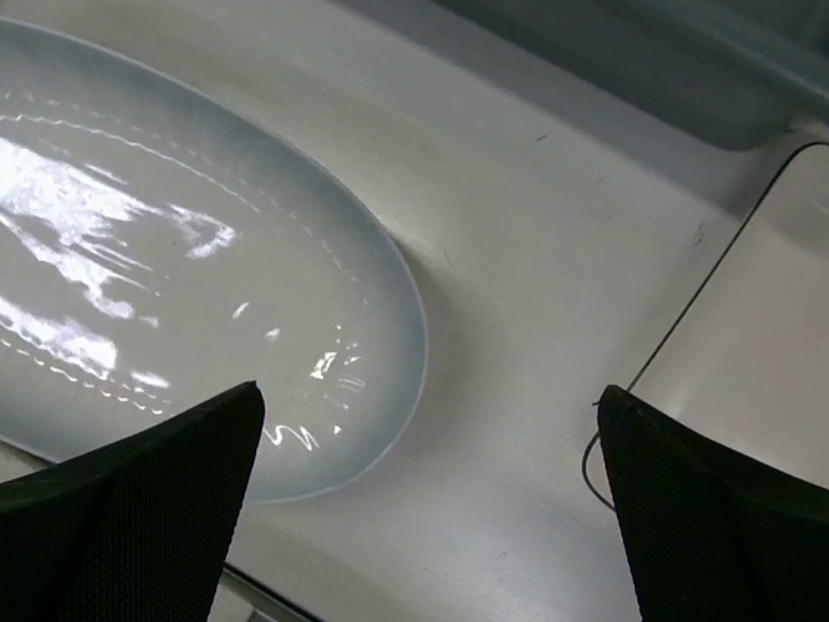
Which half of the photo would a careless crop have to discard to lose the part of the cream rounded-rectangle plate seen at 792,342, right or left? right
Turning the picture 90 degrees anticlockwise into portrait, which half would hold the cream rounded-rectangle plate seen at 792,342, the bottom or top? top
